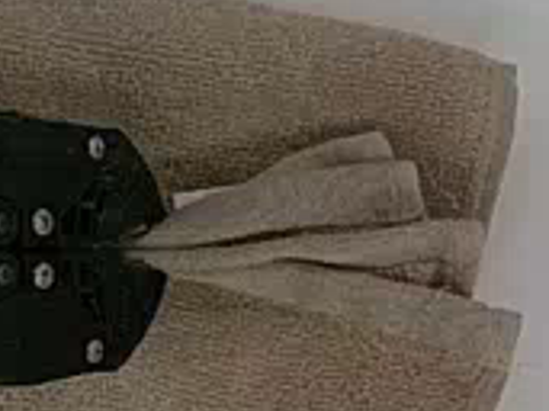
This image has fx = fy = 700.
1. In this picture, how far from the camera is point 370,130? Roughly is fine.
About 23 cm from the camera.
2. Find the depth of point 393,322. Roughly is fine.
Around 21 cm.
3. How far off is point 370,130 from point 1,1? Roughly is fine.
Straight line: 12 cm.
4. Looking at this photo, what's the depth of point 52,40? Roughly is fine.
Close to 23 cm.
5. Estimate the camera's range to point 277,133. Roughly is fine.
The camera is 23 cm from point 277,133.
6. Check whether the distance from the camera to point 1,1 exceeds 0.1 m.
yes
